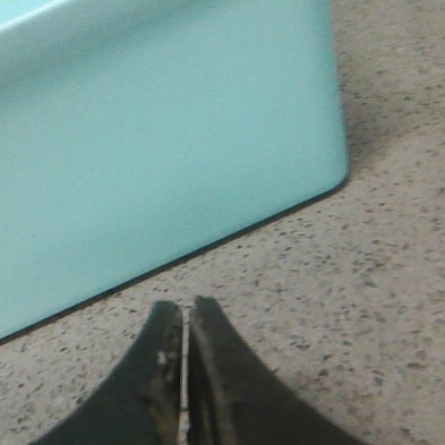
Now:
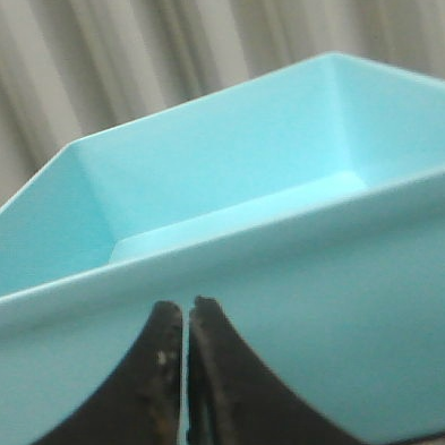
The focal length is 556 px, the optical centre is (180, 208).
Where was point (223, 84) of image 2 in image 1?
out of view
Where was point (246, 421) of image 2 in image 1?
on the gripper
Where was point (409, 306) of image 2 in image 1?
[187, 101]
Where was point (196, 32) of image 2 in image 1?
out of view
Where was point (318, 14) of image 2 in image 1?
out of view
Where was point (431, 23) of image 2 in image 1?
out of view
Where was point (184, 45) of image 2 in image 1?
out of view
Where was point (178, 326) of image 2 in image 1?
on the gripper
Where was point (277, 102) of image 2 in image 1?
out of view
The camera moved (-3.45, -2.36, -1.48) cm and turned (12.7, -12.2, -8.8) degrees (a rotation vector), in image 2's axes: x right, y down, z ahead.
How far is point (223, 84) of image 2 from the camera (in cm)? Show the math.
In image 1: out of view, so can't triangulate
Estimated depth ≈ 64.8 cm
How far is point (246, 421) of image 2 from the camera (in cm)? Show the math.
In image 1: it moves with the camera, so can't triangulate
Estimated depth ≈ 6.8 cm
